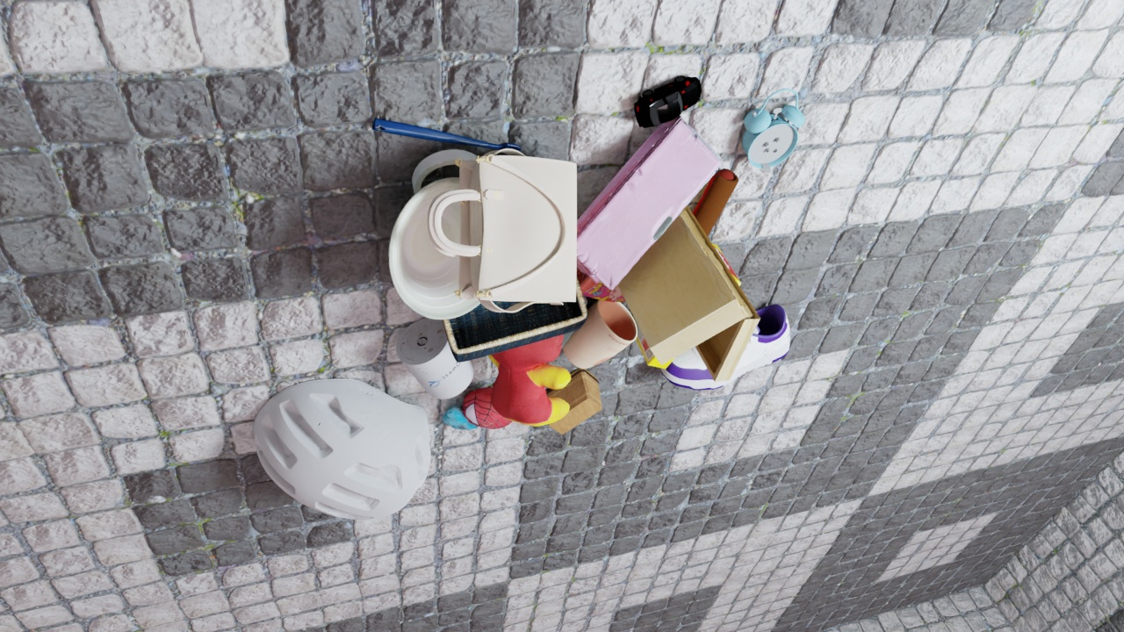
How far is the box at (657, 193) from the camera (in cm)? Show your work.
Opposite edges: (696, 132), (578, 269)
Physical size ≈ 23.7 cm
Apparent size = sqrt((696 - 578)^2 + (269 - 132)^2) = 181 px
Focal length ≈ 810 px
Depth = focal length * physical size / apparent size = 810 * 23.7 / 181 = 106.1 cm
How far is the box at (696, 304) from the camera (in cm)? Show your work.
Opposite edges: (647, 252), (731, 375)
Physical size ≈ 20.5 cm
Apparent size = sqrt((731 - 647)^2 + (375 - 252)^2) = 149 px
Depth = focal length * physical size / apparent size = 810 * 20.5 / 149 = 111.4 cm
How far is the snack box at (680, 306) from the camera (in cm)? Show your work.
Opposite edges: (637, 342), (738, 283)
Physical size ≈ 18.5 cm
Apparent size = sqrt((738 - 637)^2 + (342 - 283)^2) = 117 px
Depth = focal length * physical size / apparent size = 810 * 18.5 / 117 = 128.1 cm
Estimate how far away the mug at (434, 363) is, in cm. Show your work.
Opposite edges: (409, 324), (458, 395)
Physical size ≈ 12.9 cm
Apparent size = sqrt((458 - 409)^2 + (395 - 324)^2) = 86 px
Depth = focal length * physical size / apparent size = 810 * 12.9 / 86 = 121.5 cm
